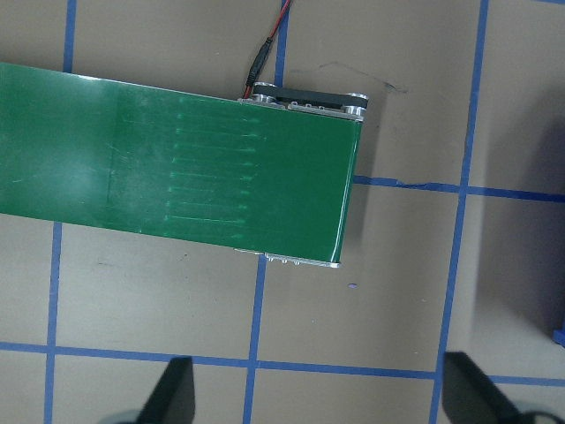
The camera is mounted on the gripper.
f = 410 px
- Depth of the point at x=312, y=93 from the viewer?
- The depth of the point at x=312, y=93 is 16.8 in.
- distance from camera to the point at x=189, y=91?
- From the look of it, the point at x=189, y=91 is 18.8 in from the camera.
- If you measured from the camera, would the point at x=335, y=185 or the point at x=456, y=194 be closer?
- From the camera's viewpoint, the closer of the point at x=335, y=185 and the point at x=456, y=194 is the point at x=335, y=185.
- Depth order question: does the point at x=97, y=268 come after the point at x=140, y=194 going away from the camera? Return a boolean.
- True
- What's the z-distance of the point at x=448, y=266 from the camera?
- The point at x=448, y=266 lies at roughly 20.2 in from the camera.
